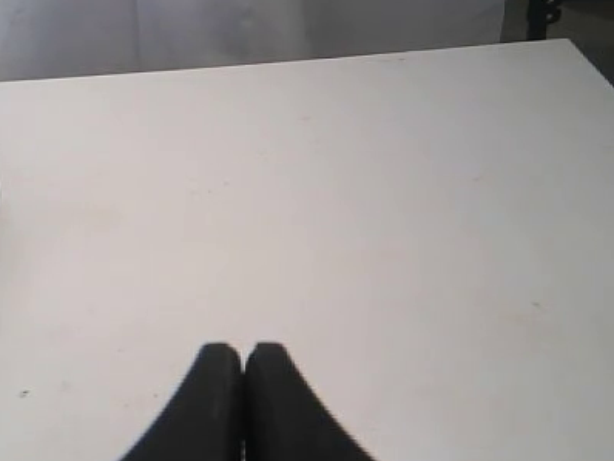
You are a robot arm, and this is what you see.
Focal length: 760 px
| the surface at (523, 70) range from camera | 0.637 meters |
| nearer to lens (the surface at (605, 252) / the surface at (119, 71)) | the surface at (605, 252) |
| the surface at (514, 91) distance to camera | 0.606 meters |
| z offset the surface at (355, 74) from the surface at (68, 338) | 0.258 meters |
| depth at the surface at (420, 128) | 0.561 meters |
